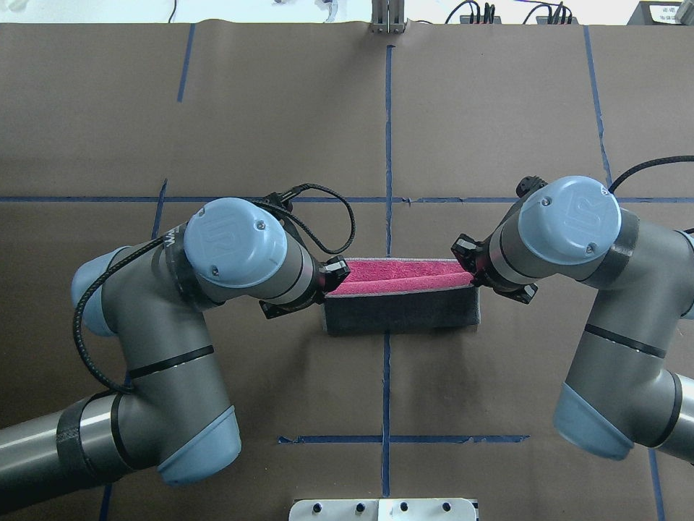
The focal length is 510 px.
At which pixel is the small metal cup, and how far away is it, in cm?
(690, 11), 108.0 cm
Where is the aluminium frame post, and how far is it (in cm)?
(387, 16), 99.2 cm
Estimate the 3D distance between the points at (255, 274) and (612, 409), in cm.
33.7
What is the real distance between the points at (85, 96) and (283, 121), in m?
0.390
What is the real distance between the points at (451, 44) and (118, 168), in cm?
67.7
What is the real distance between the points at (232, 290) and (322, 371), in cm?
36.3
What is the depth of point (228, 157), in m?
0.927
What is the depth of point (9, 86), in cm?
97.7
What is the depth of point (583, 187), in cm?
43.5
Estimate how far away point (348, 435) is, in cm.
75.7
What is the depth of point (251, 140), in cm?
93.8
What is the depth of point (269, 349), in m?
0.801
